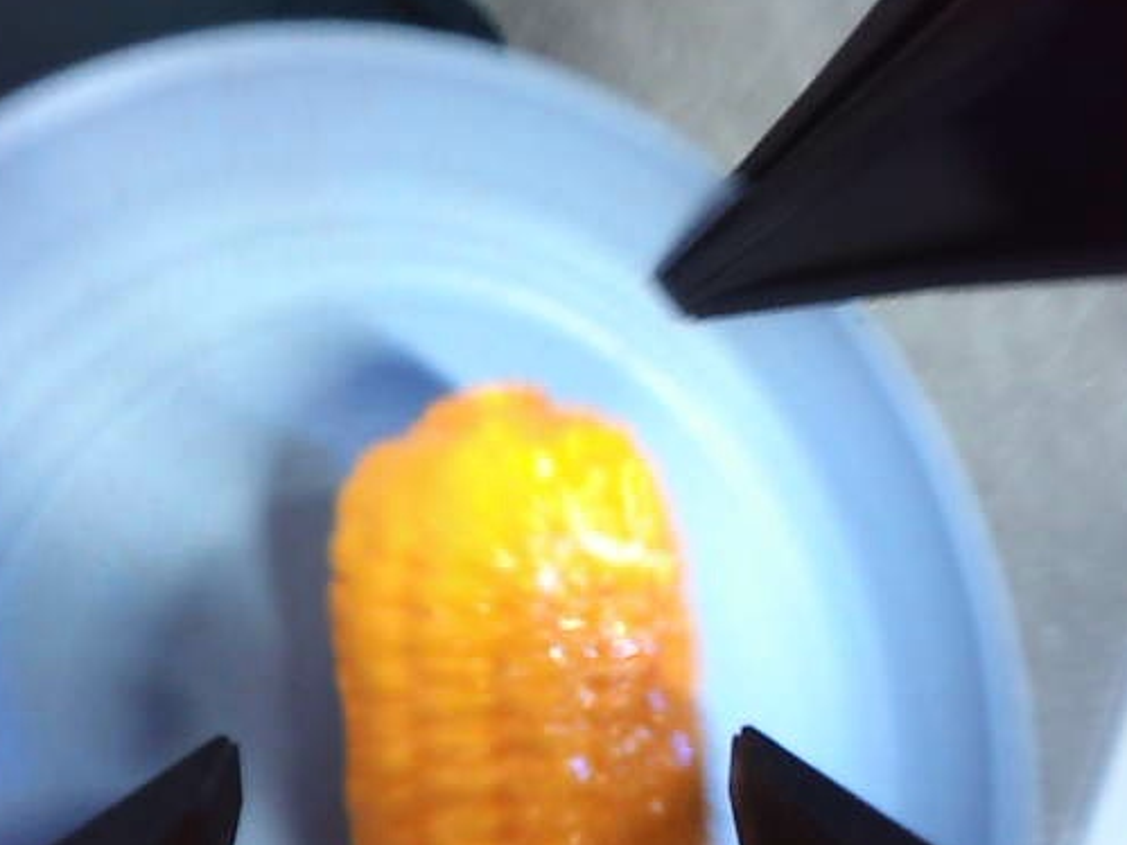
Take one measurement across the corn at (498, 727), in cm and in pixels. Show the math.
Real size ≈ 4.6 cm
Edge pixels: (347, 741), (693, 711)
Size in the image = sqrt((693 - 347)^2 + (741 - 711)^2) = 347 px
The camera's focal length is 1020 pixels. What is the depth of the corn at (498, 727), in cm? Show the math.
Distance = focal length * real size / size in the image = 1020 * 4.6 / 347 = 13.5 cm
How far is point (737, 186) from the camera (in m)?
0.117
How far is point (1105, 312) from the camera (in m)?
0.336
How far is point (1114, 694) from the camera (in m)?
0.304
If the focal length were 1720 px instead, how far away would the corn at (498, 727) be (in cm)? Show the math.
Distance = focal length * real size / size in the image = 1720 * 4.6 / 347 = 22.8 cm
